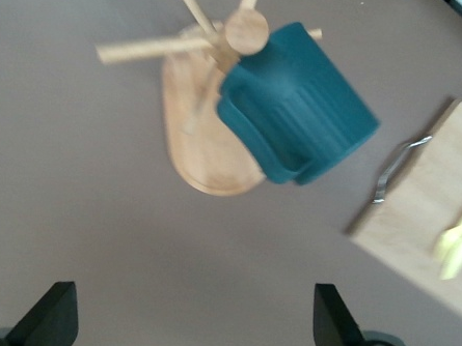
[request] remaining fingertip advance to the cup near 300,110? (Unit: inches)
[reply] Close to 3.2 inches.
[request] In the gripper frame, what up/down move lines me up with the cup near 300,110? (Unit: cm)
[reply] The gripper should go 8.2 centimetres up.
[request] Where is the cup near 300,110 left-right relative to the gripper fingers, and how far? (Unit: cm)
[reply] It's 5.8 centimetres to the right.
